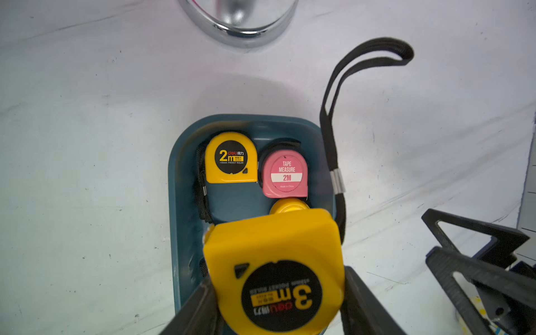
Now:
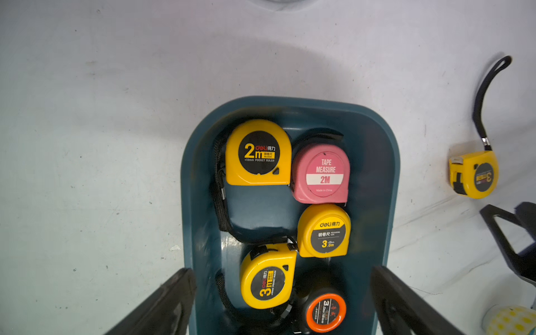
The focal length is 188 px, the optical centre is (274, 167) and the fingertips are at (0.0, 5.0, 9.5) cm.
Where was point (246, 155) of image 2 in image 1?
[221, 158]
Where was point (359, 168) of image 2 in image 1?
[315, 168]
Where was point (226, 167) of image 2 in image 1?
[205, 169]
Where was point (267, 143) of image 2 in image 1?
[237, 149]
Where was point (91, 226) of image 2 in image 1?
[99, 221]
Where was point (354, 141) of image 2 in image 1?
[308, 146]
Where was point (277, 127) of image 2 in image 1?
[245, 137]
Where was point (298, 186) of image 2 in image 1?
[265, 183]
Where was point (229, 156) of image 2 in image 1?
[207, 160]
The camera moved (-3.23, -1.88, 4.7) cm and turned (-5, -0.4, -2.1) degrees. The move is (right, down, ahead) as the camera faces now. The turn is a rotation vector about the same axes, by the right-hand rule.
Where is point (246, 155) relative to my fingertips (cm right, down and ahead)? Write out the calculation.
Match in image 1: (221, 158)
Lens distortion: small
Without the rotation = (221, 158) rotated by (5, 0.4, 2.1) degrees = (223, 140)
Parallax in x = 223 - 246 = -23 px
Pixels from centre = 223 - 274 = -51 px
Depth = (focal length * move right - pixels from centre * move ahead) / parallax = (188 * (-3.23) - (-51) * 4.7) / (-23) = (-607.24 - (-239.7)) / (-23) = -367.54 / (-23) = 16.0 cm
Right of the camera = (x - centre x) * depth / focal length = (246 - 274) * 16.0 / 188 = -2.4 cm
Down from the camera = (y - centre y) * depth / focal length = (155 - 167) * 16.0 / 188 = -1.0 cm
Offset = (right, down, depth) - fingertips = (-2.4, -1.0, 16.0) - (0.0, 5.0, 9.5) = (-2.4, -6.0, 6.5) cm
Between the fingers? no
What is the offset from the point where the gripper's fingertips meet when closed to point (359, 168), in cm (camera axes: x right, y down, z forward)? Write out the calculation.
Match in image 1: (315, 168)
Lens distortion: small
Without the rotation = (315, 168) rotated by (5, 0.4, 2.1) degrees = (317, 153)
Parallax in x = 317 - 359 = -42 px
Pixels from centre = 317 - 274 = 43 px
Depth = (focal length * move right - pixels from centre * move ahead) / parallax = (188 * (-3.23) - 43 * 4.7) / (-42) = (-607.24 - 202.1) / (-42) = -809.34 / (-42) = 19.3 cm
Right of the camera = (x - centre x) * depth / focal length = (359 - 274) * 19.3 / 188 = 8.7 cm
Down from the camera = (y - centre y) * depth / focal length = (168 - 167) * 19.3 / 188 = 0.1 cm
Offset = (right, down, depth) - fingertips = (8.7, 0.1, 19.3) - (0.0, 5.0, 9.5) = (8.7, -4.9, 9.8) cm
Between the fingers? no
